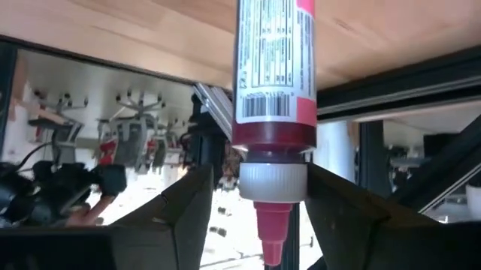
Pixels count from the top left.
From fingertips to the red-labelled bottle at (272,90), what's the distance in cm? Leave out the unit.
=> 4.0
left/right + up/down from the gripper axis to the pink nozzle at (270,225)
Measure in cm.
=> 0.1 to the right; 0.7 down
Measure the gap from the fingertips to the white collar at (272,179). Measure in cm. Leave out the unit.
=> 2.1
